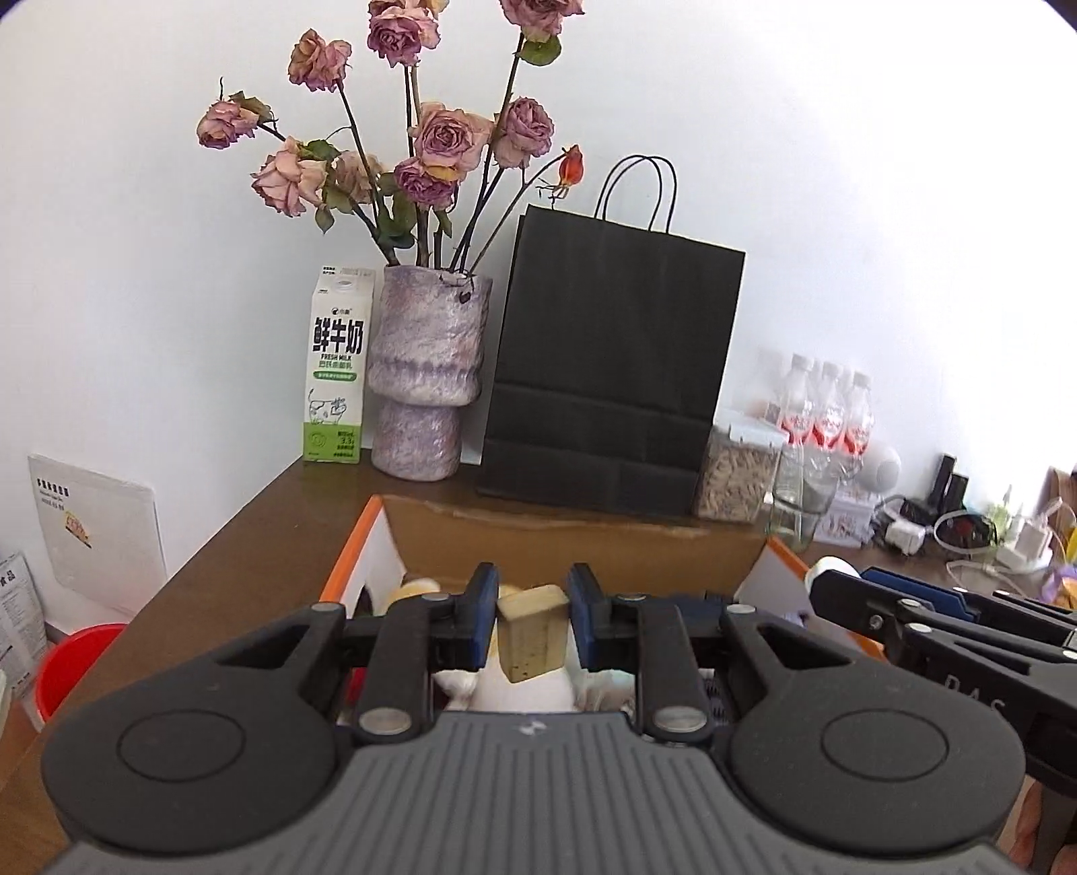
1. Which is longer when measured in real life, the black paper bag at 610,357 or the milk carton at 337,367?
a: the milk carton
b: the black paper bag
b
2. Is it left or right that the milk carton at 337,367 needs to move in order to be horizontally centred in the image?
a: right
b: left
a
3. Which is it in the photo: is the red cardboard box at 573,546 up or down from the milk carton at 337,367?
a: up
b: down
b
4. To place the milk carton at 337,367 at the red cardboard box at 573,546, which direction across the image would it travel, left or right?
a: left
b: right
b
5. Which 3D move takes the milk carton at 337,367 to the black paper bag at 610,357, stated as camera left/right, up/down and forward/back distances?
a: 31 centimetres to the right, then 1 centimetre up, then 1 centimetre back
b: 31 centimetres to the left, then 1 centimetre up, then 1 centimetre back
a
